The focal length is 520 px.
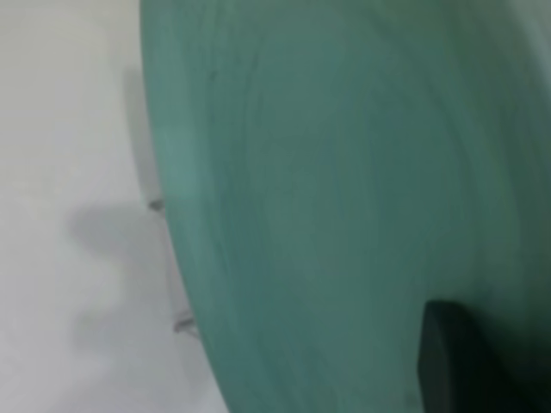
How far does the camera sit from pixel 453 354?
100 mm

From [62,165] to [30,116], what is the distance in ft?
0.12

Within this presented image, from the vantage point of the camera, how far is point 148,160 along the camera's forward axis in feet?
1.16

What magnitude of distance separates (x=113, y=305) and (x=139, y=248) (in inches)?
1.61

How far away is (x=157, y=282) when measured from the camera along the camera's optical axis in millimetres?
357

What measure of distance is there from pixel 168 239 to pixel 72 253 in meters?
0.06

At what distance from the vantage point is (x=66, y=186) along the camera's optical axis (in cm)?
33.7

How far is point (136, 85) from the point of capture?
1.150ft

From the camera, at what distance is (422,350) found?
0.13 metres

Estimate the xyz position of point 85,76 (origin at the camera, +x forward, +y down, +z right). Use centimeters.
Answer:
(34.0, -8.7, -11.9)

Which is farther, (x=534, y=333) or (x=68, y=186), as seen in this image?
(x=68, y=186)

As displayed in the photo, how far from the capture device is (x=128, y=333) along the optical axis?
0.35m

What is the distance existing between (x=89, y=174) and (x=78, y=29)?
93 millimetres

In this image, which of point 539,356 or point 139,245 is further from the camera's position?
point 139,245

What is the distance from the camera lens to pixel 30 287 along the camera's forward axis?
1.083 feet

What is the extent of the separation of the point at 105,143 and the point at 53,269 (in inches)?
3.44

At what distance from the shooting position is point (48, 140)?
0.33 metres

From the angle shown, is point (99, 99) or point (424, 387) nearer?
point (424, 387)

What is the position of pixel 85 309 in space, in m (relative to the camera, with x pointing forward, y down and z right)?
(0.341, 0.064, -0.120)

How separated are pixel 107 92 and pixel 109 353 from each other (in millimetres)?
171

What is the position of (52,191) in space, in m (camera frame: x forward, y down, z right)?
(0.334, -0.012, -0.138)
